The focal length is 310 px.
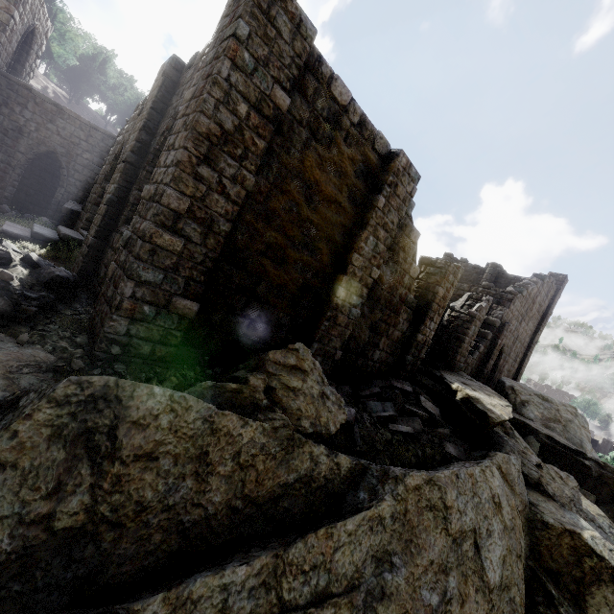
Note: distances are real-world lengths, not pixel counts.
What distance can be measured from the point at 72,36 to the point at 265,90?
187 feet

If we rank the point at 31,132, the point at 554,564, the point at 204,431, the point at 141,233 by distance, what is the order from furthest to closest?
the point at 31,132
the point at 554,564
the point at 141,233
the point at 204,431

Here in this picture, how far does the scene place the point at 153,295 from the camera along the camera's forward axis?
5.41 meters

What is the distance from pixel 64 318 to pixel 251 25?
19.7 ft

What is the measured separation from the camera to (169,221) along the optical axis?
521cm

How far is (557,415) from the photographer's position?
60.5ft

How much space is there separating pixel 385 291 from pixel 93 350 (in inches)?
319

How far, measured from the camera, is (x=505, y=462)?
902 cm

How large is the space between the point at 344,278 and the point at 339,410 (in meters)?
3.56

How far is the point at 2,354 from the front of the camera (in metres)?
4.31

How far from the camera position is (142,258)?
5.13m

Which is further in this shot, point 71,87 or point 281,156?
point 71,87

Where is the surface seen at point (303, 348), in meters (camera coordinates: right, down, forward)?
(-0.06, 0.79, 5.84)

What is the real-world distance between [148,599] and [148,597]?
7cm

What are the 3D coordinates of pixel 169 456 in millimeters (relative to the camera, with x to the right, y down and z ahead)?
(-1818, 1970, 4055)

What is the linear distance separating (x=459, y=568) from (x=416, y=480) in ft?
5.97

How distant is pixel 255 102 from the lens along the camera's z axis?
5523mm

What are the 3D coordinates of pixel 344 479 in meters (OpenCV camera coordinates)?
(0.70, 3.17, 5.65)

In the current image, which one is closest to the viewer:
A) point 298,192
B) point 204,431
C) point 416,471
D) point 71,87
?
point 204,431

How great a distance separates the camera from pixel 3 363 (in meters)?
4.20

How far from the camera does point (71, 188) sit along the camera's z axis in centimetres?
1686

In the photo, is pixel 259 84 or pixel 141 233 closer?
pixel 141 233

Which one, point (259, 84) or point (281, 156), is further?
point (281, 156)
